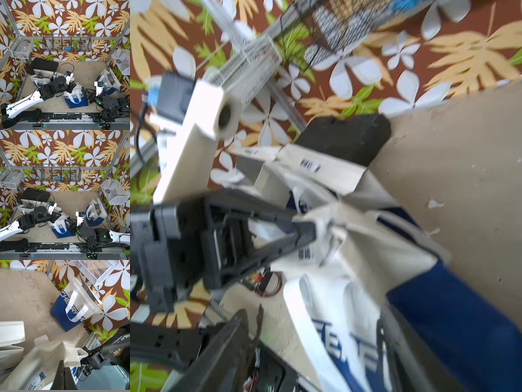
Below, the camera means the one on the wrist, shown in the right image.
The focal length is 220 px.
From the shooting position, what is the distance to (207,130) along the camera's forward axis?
148mm

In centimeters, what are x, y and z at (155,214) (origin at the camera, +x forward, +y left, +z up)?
(12.5, 10.1, -1.0)

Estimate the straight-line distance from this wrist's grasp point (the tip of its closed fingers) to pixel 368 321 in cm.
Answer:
7.6

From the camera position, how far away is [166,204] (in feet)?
0.42

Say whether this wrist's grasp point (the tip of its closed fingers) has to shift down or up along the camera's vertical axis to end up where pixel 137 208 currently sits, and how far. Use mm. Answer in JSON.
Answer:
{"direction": "up", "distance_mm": 43}

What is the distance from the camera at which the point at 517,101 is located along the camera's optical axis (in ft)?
1.69

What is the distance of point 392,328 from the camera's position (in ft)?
0.26

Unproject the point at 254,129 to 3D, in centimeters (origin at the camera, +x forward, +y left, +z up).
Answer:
(83.2, 27.6, 23.6)

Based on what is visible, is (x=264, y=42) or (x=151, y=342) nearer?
(x=151, y=342)

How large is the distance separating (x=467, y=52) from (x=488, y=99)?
123mm

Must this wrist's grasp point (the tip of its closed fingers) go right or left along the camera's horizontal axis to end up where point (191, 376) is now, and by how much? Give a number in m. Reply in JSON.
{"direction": "left", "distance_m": 0.031}

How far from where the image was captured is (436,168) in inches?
20.73

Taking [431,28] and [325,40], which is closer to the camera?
[431,28]

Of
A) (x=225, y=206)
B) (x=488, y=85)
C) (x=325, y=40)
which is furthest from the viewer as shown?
(x=325, y=40)

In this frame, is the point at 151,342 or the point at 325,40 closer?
the point at 151,342

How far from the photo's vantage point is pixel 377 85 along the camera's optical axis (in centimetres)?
72.4

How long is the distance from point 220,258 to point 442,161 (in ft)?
1.72

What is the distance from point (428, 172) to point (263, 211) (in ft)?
1.56

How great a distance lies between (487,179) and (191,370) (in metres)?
0.53

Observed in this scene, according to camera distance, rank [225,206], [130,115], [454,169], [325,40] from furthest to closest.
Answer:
[325,40] → [130,115] → [454,169] → [225,206]

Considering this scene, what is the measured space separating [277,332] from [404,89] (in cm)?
72.9

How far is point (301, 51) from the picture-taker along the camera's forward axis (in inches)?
28.23

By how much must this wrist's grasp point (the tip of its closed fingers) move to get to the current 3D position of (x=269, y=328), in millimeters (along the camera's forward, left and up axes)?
(427, 132, -248)

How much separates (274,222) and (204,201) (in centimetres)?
5.0

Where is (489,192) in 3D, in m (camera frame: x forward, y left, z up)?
(0.431, -0.306, 0.007)

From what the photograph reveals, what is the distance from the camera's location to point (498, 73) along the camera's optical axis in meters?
0.58

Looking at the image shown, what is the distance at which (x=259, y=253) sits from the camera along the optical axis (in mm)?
172
